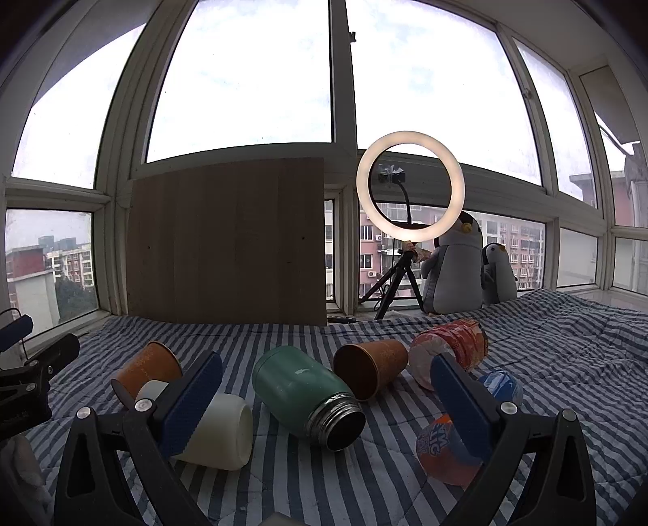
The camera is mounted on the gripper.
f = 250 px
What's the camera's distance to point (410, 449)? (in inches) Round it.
7 in
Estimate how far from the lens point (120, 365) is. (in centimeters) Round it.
30 cm
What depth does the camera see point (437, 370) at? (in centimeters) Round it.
9 cm
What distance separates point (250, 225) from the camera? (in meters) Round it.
0.56 m
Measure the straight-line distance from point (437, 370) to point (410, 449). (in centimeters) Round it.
16 cm
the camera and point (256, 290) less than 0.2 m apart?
no
